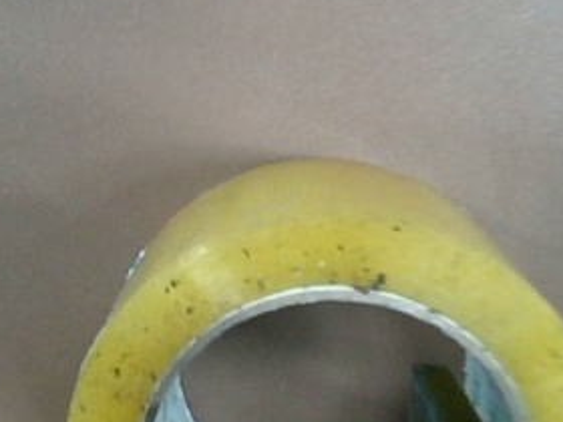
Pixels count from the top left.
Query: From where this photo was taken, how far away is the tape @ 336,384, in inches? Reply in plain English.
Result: In this image, the depth of the tape @ 336,384 is roughly 8.2 inches.
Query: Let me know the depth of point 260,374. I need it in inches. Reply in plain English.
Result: Point 260,374 appears at a camera distance of 8.2 inches.
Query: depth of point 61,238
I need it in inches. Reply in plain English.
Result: The estimated depth of point 61,238 from the camera is 7.9 inches.
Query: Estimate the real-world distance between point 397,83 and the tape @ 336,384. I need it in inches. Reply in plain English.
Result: The 3D distance between point 397,83 and the tape @ 336,384 comes to 3.1 inches.
